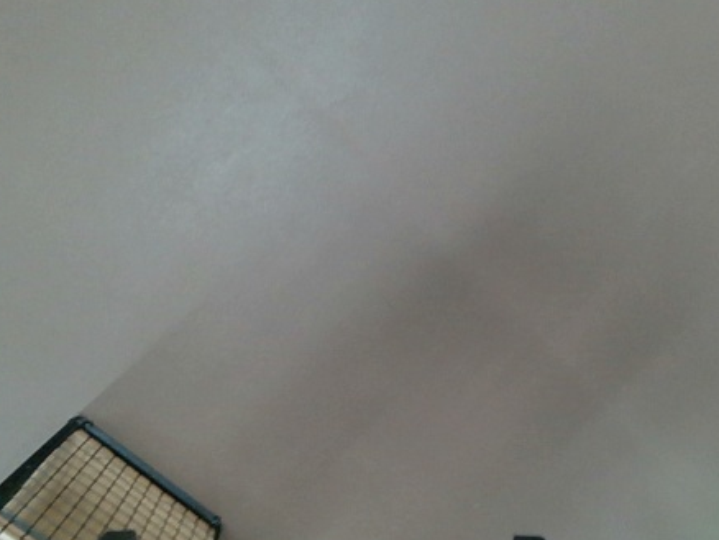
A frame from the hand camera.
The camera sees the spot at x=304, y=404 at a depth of 53.5 cm.
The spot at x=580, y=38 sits 50.4 cm from the camera.
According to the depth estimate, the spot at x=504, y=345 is 53.6 cm from the camera.
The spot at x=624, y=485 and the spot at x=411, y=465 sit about 20.0 cm from each other.
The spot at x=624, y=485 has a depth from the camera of 56.3 cm.
